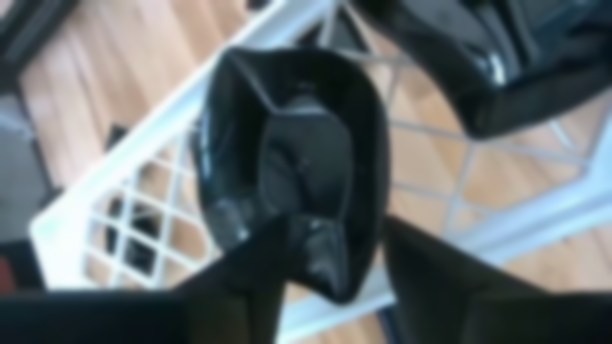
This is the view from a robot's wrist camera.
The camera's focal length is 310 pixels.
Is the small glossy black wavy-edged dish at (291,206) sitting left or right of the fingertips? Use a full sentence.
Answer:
To center on the small glossy black wavy-edged dish at (291,206), the arm must translate left.
